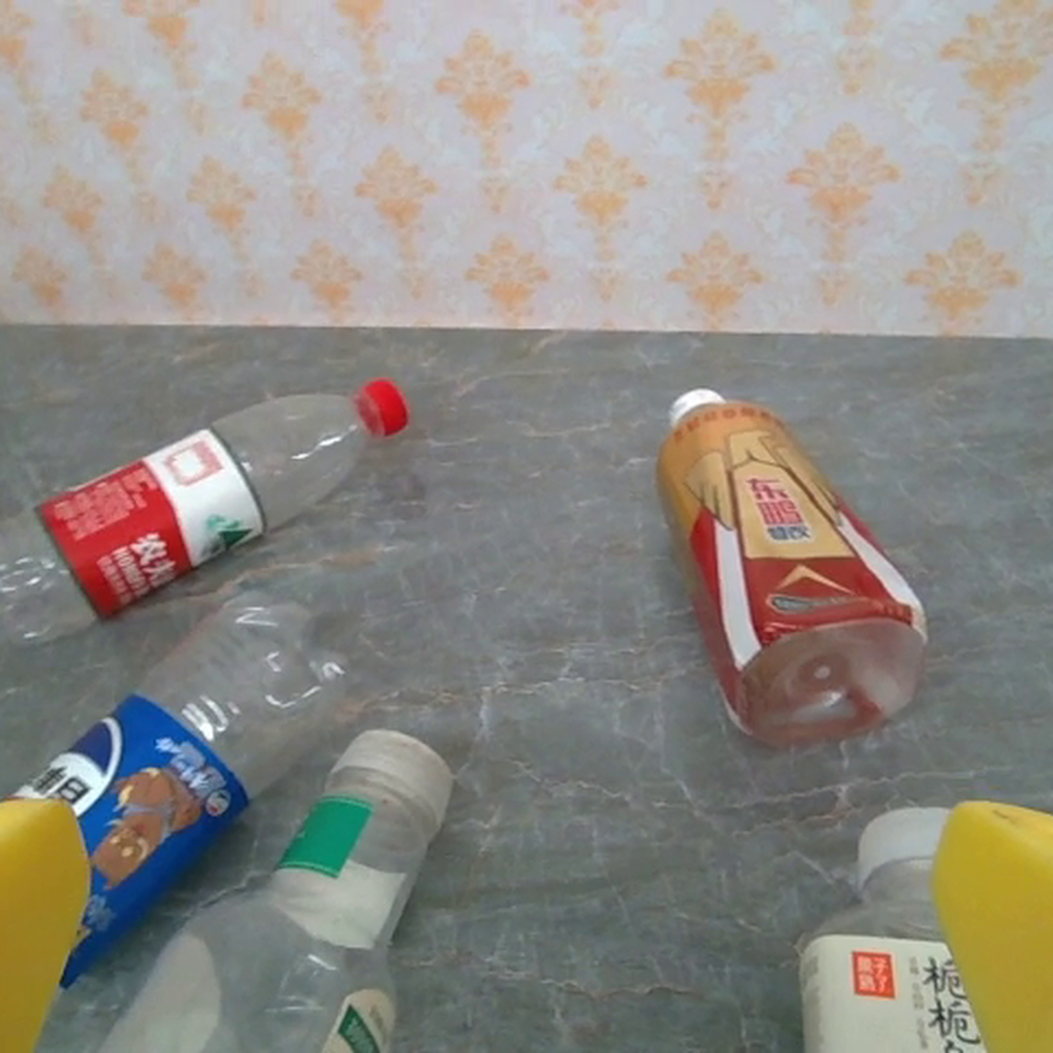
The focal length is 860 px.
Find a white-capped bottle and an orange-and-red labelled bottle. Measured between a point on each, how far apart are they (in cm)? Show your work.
White-capped bottle: pixel (270, 970), depth ≈ 22.0 cm
Orange-and-red labelled bottle: pixel (812, 619), depth ≈ 28.0 cm
Offset in the image plane ≈ 18.2 cm
Depth offset = 28.0 - 22.0 = 6.0 cm
Distance = √(offset in the image plane² + depth offset²) = √(18.2² + 6.0²) = 19.2 cm
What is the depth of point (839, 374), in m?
0.51
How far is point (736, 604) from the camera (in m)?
0.29
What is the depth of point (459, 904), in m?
0.28
